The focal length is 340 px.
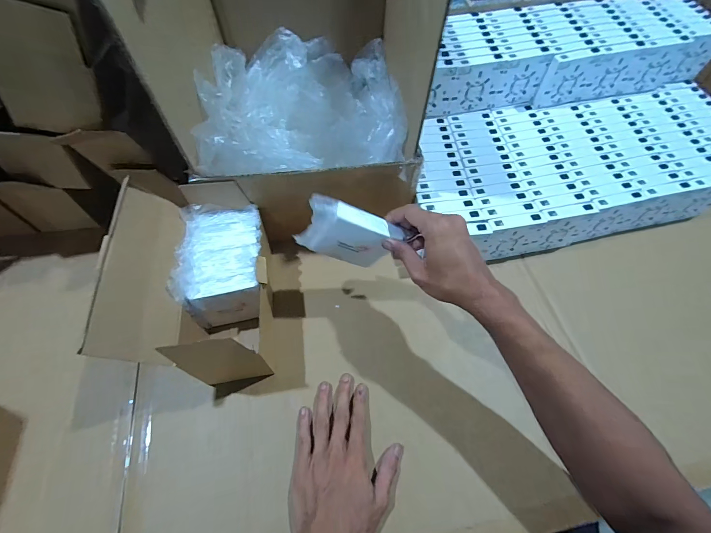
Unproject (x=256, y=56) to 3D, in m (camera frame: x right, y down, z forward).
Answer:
(-0.166, -0.355, 0.568)

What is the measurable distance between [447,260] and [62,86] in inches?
17.73

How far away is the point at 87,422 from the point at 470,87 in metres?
0.735

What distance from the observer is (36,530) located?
35.5 centimetres

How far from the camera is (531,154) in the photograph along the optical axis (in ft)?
1.822

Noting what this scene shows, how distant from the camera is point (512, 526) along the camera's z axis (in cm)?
36.3

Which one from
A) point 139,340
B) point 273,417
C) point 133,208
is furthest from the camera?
point 273,417

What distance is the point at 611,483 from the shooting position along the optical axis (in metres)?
0.298

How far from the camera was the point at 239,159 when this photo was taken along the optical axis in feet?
1.413

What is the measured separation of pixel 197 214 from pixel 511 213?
1.462 ft

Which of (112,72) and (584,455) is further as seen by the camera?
(112,72)

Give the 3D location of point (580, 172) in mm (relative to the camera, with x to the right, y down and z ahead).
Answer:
(359, -150, 537)

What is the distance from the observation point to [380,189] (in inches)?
18.58

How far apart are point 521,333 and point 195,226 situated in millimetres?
406

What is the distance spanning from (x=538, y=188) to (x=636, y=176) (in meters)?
0.166

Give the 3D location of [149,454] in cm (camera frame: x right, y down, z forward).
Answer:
(-24.6, 22.5, 40.1)

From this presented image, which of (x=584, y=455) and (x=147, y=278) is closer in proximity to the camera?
(x=584, y=455)

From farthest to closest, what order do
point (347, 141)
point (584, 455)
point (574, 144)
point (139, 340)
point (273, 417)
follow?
point (574, 144) > point (347, 141) > point (273, 417) > point (139, 340) > point (584, 455)

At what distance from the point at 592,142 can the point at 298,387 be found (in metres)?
0.618

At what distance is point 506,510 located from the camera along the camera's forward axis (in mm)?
371

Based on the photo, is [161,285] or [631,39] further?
[631,39]

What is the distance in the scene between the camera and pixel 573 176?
531 mm

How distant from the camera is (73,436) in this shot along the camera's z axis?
402 mm
